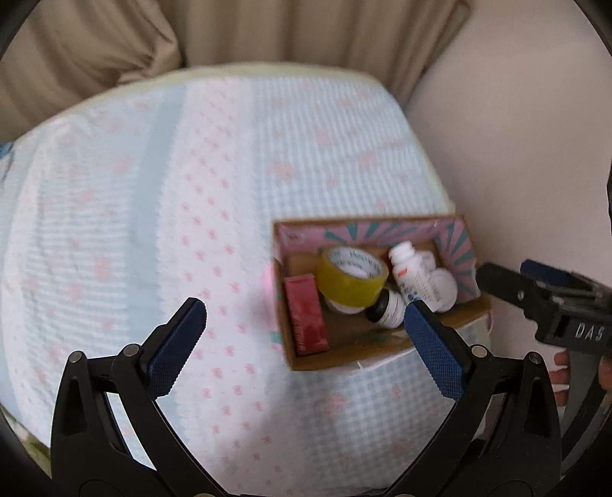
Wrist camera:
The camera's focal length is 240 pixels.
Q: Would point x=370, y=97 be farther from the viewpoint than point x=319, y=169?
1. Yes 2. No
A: 1
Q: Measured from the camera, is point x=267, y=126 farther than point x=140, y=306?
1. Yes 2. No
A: 1
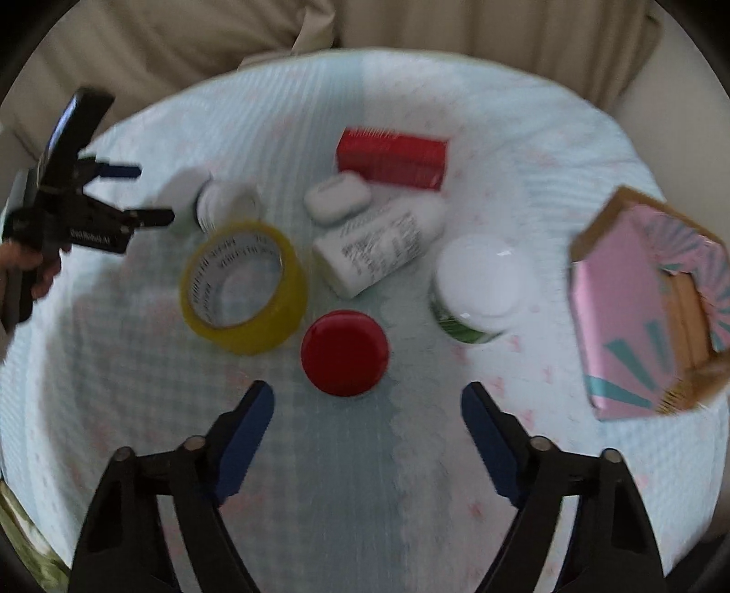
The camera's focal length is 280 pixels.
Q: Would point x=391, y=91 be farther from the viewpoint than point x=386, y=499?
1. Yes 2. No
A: 1
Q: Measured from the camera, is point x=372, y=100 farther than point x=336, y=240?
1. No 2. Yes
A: 2
